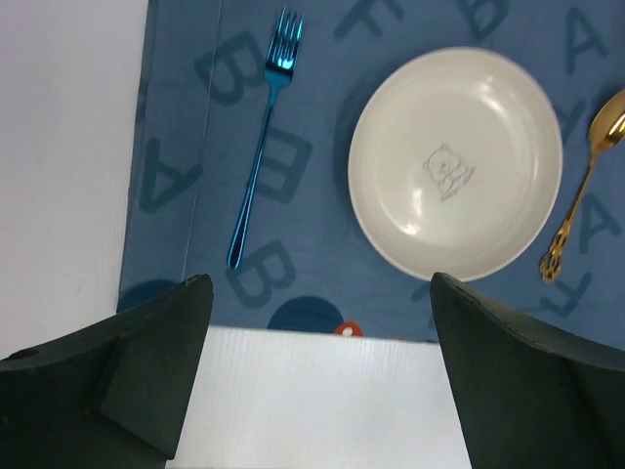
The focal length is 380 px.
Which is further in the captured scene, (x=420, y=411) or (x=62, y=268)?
(x=420, y=411)

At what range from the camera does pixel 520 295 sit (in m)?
0.382

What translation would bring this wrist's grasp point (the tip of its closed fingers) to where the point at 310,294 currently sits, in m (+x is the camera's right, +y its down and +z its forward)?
(-0.008, 0.034, 0.193)

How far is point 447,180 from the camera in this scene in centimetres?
34.9

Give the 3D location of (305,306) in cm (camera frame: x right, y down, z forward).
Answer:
(-1.1, 6.4, 34.3)

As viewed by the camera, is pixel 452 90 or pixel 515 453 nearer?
pixel 515 453

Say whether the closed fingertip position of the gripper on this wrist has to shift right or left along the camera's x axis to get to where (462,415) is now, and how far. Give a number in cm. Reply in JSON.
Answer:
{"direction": "right", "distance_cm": 4.4}

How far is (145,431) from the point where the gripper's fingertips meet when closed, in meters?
0.076

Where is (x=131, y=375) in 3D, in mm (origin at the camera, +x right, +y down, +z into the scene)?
(-44, 33, 89)

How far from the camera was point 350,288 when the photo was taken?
1.142 ft

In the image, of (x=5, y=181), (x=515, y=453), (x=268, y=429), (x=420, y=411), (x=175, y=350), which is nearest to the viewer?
(x=515, y=453)

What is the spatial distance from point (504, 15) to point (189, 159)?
12.15 inches

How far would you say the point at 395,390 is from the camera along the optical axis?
14.67 inches

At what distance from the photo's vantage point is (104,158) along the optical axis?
304mm

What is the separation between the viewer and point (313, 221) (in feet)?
1.102

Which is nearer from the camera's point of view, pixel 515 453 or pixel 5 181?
pixel 515 453

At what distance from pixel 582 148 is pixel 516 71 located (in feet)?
0.386

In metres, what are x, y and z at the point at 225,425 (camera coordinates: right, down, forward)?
(-0.085, 0.175, 0.348)

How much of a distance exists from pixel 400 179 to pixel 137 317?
10.99 inches

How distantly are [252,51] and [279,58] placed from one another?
2.3cm

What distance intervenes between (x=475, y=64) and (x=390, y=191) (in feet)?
0.419

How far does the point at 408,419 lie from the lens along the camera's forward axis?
14.96 inches

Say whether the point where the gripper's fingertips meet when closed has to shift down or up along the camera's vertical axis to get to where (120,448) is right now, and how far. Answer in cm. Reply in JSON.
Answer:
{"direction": "down", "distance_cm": 2.9}

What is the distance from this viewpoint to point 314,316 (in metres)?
0.345

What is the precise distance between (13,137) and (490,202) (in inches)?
16.02

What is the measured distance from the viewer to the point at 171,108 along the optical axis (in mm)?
306

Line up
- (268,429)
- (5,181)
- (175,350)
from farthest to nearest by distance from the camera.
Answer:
(268,429)
(5,181)
(175,350)
